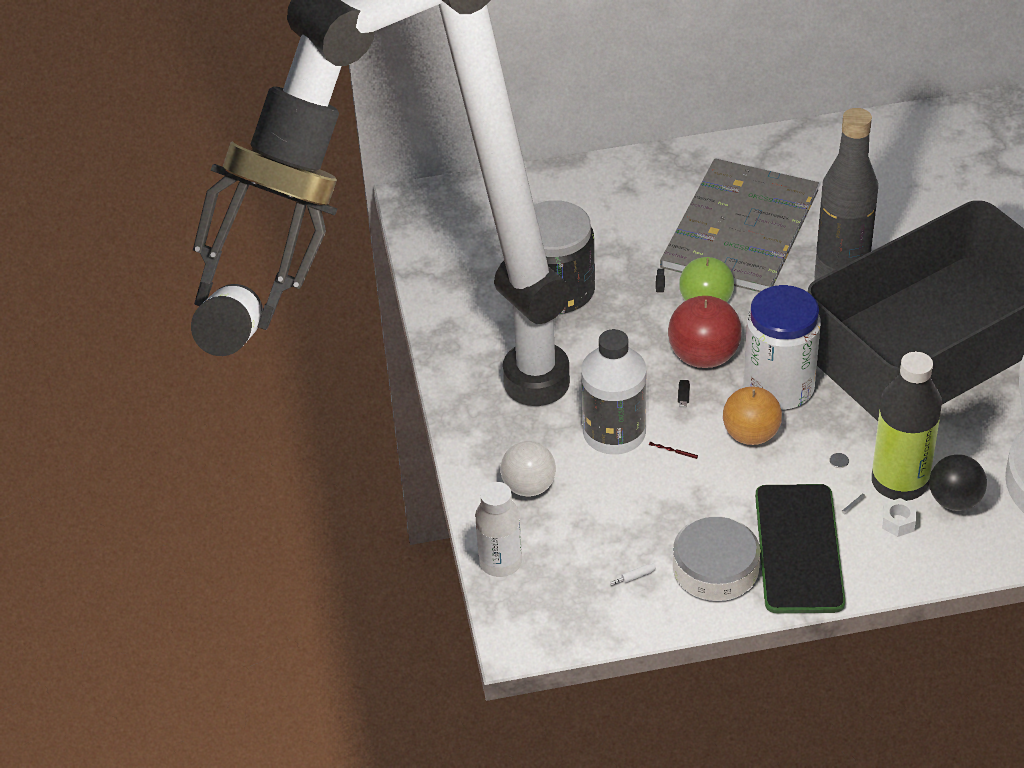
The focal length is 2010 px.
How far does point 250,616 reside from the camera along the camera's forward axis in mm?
2831

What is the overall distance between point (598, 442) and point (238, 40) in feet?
6.295

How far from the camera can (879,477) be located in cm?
203.6

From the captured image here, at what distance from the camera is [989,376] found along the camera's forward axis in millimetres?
2152

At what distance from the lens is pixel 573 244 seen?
85.90 inches

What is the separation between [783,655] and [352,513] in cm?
66.5

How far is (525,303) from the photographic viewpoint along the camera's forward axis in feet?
6.704

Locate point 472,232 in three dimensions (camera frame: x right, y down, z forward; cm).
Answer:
(-4.6, -17.7, 235.3)

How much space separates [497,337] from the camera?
223.0 centimetres

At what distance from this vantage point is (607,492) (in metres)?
2.066

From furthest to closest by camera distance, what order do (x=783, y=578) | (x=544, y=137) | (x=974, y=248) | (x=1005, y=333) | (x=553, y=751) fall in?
(x=553, y=751)
(x=544, y=137)
(x=974, y=248)
(x=1005, y=333)
(x=783, y=578)

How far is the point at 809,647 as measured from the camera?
2.752m

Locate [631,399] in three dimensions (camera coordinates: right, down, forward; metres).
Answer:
(0.122, 0.016, 2.048)

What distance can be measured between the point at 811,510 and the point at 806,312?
204 mm

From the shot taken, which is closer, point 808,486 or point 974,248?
point 808,486

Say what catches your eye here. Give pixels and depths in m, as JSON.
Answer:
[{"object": "bottle", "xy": [847, 198], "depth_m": 2.151}, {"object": "plug", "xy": [635, 573], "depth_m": 1.981}]

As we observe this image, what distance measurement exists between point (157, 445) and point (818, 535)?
1.359 m

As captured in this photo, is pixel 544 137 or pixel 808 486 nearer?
pixel 808 486
